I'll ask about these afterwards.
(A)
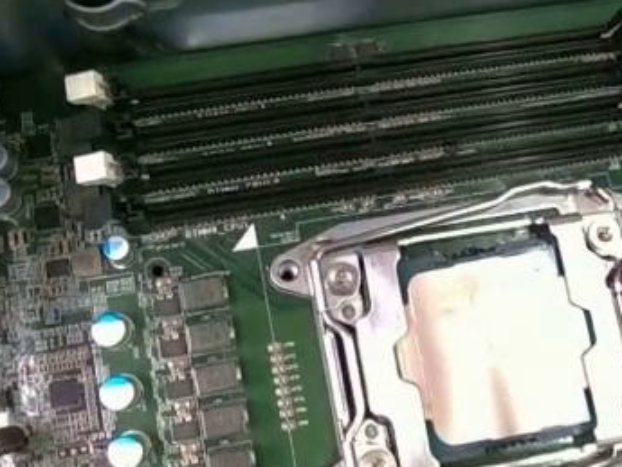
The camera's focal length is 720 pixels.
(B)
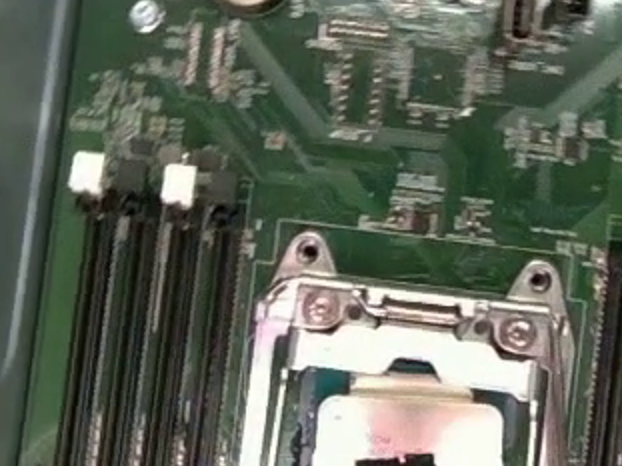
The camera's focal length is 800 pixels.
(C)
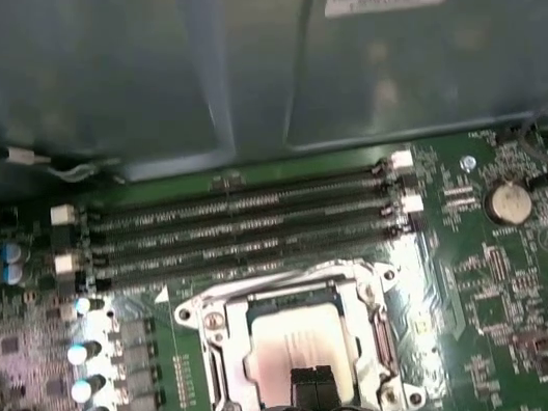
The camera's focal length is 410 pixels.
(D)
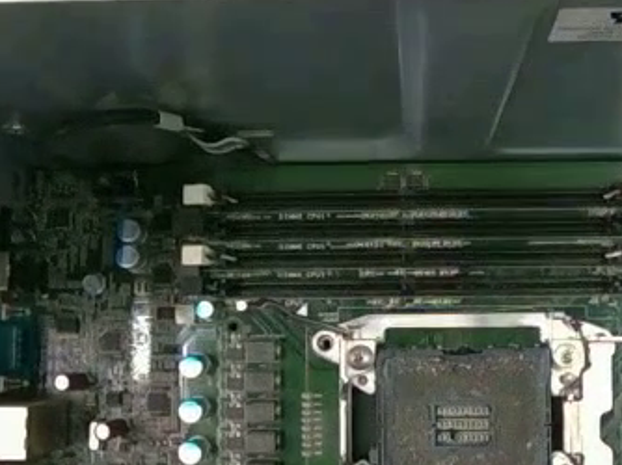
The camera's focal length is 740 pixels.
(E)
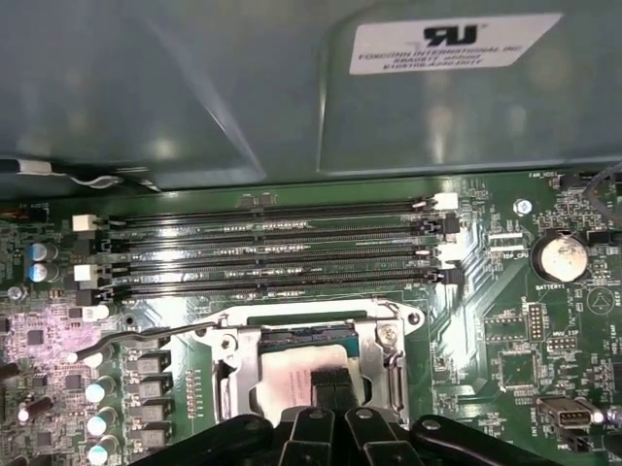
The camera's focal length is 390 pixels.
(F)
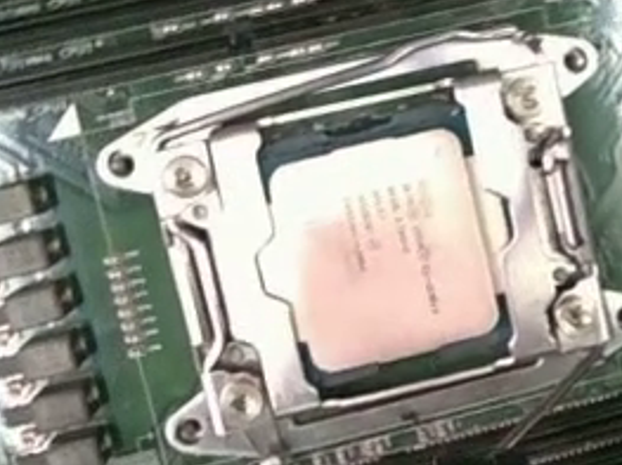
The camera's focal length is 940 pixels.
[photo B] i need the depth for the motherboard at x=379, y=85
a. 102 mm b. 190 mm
b. 190 mm
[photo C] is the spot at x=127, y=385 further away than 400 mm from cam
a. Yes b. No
b. No
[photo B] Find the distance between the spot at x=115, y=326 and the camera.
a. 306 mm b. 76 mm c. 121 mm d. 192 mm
d. 192 mm
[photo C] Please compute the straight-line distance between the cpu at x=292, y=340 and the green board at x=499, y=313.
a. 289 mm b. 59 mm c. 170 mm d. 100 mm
d. 100 mm
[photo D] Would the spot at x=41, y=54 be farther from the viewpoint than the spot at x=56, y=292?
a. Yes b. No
b. No
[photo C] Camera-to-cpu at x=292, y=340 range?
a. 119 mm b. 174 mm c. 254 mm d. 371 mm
b. 174 mm
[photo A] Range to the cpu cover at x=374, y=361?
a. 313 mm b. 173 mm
b. 173 mm
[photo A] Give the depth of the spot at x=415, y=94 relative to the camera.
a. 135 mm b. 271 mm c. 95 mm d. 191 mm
d. 191 mm
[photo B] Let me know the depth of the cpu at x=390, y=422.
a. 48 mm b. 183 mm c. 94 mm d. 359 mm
b. 183 mm
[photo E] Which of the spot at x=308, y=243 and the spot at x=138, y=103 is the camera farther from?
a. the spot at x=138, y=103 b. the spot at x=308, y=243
b. the spot at x=308, y=243
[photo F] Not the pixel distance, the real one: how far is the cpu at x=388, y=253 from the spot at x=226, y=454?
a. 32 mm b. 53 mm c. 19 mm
b. 53 mm
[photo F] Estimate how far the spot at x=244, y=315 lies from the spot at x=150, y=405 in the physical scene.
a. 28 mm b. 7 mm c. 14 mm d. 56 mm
a. 28 mm
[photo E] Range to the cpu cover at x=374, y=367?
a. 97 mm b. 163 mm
b. 163 mm
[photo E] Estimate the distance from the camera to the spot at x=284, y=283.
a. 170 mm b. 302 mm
a. 170 mm
